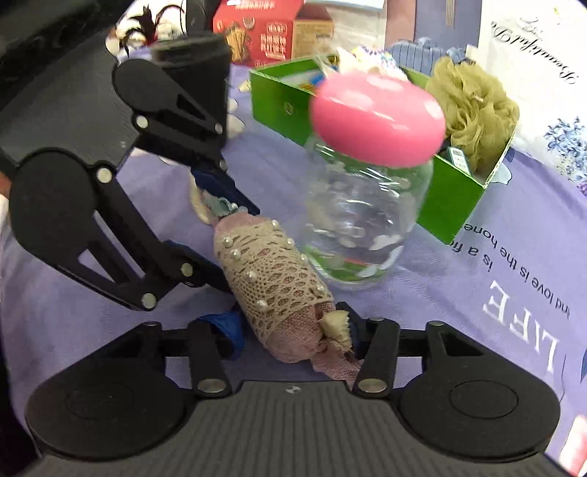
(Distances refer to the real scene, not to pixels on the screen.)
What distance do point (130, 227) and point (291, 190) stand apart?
0.16 meters

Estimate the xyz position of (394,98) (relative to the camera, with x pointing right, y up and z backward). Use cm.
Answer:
(4.1, 5.8, -9.7)

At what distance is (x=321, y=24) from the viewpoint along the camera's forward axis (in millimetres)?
391

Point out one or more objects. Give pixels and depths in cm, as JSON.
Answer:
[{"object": "black cylinder", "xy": [200, 69], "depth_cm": 18.9}, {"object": "red carton", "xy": [271, 29], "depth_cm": 37.4}]

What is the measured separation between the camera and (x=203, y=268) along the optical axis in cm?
13.7

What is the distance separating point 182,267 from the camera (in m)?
0.13

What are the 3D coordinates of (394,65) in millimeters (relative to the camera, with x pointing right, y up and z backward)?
(138, 238, -301)

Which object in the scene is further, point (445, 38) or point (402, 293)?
point (445, 38)

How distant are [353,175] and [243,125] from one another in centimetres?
23.6

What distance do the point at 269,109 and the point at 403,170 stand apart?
0.749ft

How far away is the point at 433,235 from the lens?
21.0 centimetres

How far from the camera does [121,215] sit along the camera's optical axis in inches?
4.05

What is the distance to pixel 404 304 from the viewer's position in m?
0.17

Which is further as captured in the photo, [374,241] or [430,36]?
[430,36]

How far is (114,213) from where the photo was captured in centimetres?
10.1

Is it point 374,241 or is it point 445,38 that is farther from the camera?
point 445,38

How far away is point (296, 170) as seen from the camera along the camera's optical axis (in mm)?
258

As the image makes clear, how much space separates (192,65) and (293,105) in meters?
0.11
